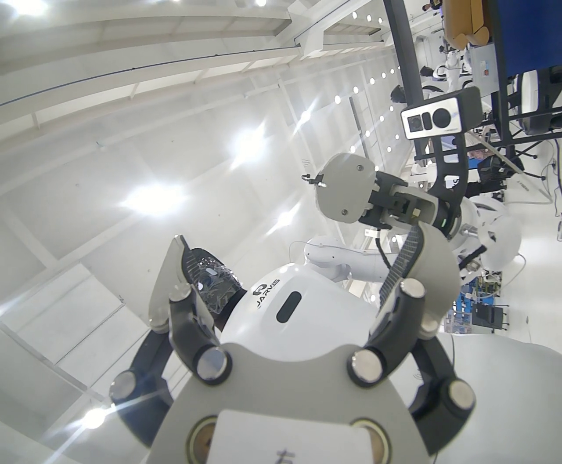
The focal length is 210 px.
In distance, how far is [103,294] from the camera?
298.2 centimetres

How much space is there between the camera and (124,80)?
2.243m

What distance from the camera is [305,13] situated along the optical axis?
11.901ft

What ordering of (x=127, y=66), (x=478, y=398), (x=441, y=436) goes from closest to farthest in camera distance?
(x=441, y=436)
(x=478, y=398)
(x=127, y=66)

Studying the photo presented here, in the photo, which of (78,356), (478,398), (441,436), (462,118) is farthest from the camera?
(78,356)

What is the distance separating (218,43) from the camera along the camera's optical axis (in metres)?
3.136

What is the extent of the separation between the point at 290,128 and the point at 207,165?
1974mm

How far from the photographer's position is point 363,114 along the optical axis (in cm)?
586.3

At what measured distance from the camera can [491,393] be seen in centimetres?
24.2

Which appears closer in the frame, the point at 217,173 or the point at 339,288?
the point at 339,288

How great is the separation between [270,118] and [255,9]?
167.6 cm

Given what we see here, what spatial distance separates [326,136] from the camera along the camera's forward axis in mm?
5061

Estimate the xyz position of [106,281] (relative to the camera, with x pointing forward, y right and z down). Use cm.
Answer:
(287.5, -275.5, 89.3)

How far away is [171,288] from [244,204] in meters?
3.914

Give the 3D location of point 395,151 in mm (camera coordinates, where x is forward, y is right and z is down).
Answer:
(6851, 3354, -2259)

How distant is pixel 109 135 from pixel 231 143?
5.749 feet

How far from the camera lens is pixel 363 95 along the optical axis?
228.36 inches

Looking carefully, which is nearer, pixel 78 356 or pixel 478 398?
pixel 478 398

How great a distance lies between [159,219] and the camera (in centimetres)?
315.2

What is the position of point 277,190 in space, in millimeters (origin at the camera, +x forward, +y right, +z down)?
(4282, -282, -624)

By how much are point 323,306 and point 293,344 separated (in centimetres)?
9.0

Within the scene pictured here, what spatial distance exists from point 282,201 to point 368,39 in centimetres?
530.1
